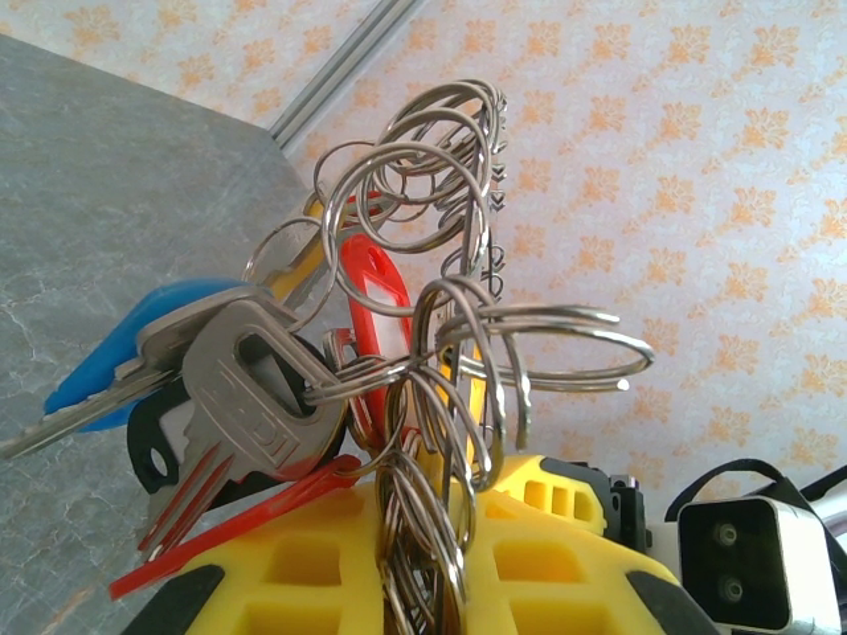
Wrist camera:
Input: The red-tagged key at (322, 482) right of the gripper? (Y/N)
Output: N
